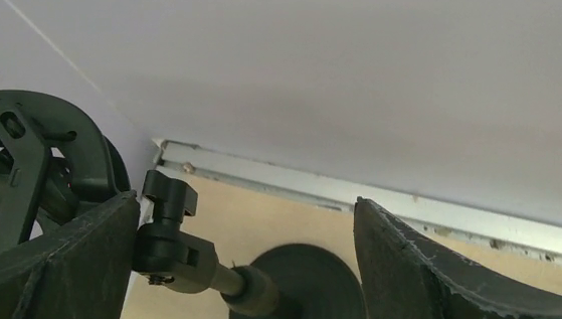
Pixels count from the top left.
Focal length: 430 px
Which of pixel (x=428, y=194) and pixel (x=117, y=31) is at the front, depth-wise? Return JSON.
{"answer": "pixel (x=117, y=31)"}
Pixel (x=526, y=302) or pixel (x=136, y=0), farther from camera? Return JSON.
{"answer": "pixel (x=136, y=0)"}
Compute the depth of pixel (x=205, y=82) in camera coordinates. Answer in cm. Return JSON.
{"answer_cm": 32.4}
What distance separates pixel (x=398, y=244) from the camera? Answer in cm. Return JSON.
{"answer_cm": 10.4}
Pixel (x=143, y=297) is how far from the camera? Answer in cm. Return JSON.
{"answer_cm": 39.3}
